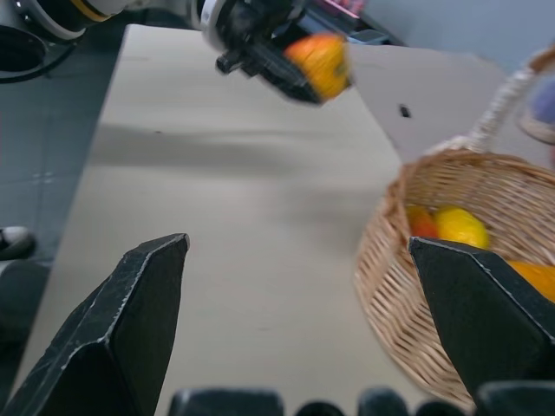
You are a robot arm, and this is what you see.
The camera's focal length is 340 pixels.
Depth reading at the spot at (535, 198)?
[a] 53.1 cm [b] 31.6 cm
[b] 31.6 cm
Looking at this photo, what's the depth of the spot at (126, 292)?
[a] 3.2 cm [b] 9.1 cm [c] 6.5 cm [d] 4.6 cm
[c] 6.5 cm
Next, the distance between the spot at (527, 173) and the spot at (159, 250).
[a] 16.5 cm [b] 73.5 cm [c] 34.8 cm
[c] 34.8 cm
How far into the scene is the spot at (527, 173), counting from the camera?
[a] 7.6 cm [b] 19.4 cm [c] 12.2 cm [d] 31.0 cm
[d] 31.0 cm
